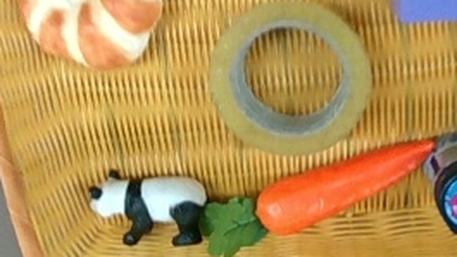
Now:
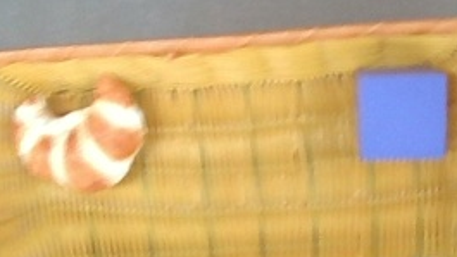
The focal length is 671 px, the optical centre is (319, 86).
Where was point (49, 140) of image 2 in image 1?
[59, 15]
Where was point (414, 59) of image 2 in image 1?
out of view
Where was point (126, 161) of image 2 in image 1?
[145, 35]
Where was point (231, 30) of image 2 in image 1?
out of view
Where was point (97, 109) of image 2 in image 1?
out of view
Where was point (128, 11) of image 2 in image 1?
out of view
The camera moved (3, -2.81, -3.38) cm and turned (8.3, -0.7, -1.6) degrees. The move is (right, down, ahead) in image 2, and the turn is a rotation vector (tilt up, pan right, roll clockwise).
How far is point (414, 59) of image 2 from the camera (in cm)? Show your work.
In image 1: out of view, so can't triangulate
Estimated depth ≈ 51.0 cm
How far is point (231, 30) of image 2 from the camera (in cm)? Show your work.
In image 1: out of view, so can't triangulate
Estimated depth ≈ 54.1 cm
